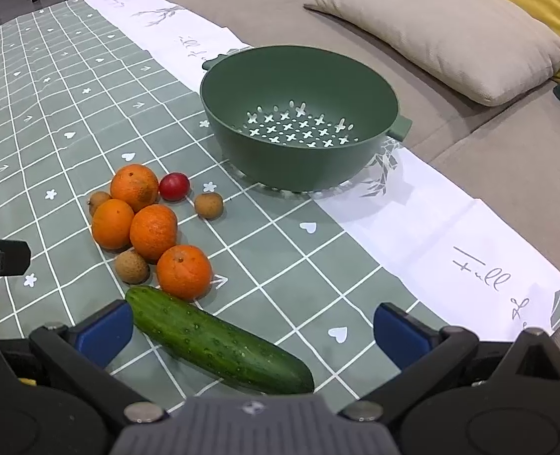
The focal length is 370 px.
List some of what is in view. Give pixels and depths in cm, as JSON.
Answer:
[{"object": "cucumber", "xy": [218, 341], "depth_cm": 23.6}, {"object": "empty green colander bowl", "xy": [230, 130], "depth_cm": 30.0}]

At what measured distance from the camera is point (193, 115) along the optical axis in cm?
44.0

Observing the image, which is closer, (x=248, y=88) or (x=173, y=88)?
(x=248, y=88)

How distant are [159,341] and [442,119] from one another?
46.8 cm

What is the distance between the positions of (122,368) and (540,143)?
59.4 cm

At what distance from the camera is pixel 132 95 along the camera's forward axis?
1.529 feet

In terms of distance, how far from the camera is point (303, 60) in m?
0.414

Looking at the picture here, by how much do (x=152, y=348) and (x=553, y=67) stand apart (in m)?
0.800

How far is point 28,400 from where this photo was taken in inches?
1.98

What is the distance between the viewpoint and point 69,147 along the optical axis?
0.392 m

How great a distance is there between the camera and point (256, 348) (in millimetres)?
235

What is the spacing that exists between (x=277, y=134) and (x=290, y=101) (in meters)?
0.055

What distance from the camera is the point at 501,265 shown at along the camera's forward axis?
316 mm

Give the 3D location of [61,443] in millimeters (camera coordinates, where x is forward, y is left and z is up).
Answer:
(43, 33, -34)

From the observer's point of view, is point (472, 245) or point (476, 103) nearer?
point (472, 245)

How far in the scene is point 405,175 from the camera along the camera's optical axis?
0.396m

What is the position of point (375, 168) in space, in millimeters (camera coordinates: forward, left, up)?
(398, -105, 64)

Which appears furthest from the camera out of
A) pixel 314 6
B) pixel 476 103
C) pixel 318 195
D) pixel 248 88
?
pixel 314 6
